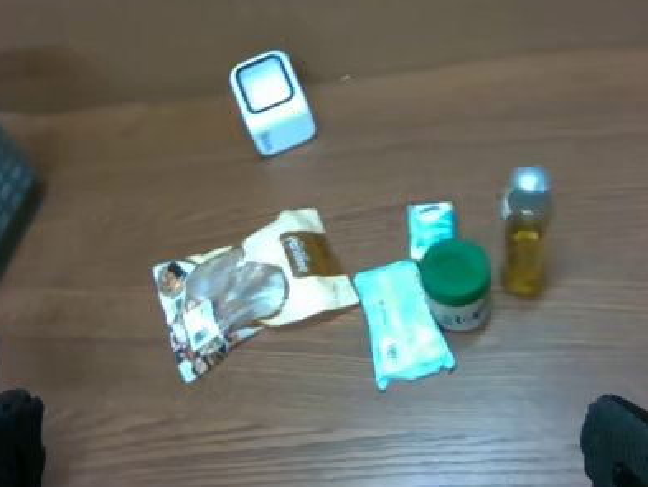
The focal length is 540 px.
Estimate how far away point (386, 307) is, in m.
0.569
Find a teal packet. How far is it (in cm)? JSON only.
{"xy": [408, 344], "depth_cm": 54.6}
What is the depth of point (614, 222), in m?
0.587
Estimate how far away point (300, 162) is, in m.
0.763
